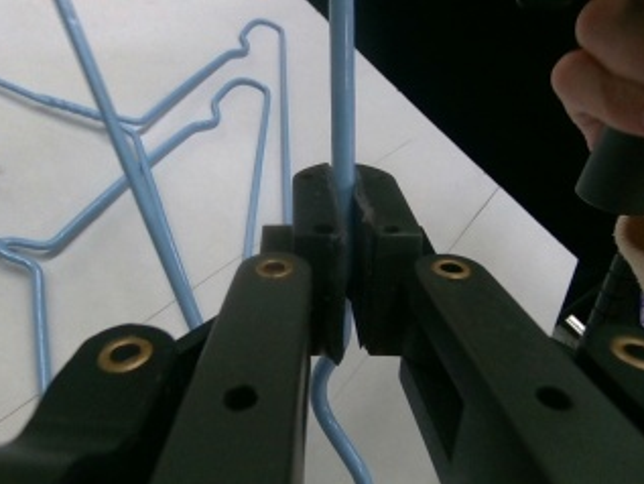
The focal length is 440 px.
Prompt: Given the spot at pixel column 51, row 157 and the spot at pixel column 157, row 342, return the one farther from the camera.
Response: the spot at pixel column 51, row 157

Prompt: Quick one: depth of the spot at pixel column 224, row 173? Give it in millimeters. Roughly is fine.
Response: approximately 282 millimetres

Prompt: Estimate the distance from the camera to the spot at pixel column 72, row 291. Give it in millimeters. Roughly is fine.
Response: approximately 196 millimetres

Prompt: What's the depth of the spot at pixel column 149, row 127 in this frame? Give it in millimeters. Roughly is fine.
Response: approximately 271 millimetres

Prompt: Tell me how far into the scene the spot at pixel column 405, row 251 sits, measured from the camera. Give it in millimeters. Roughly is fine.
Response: approximately 87 millimetres

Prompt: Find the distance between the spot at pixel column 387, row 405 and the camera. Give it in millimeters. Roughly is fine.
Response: approximately 248 millimetres

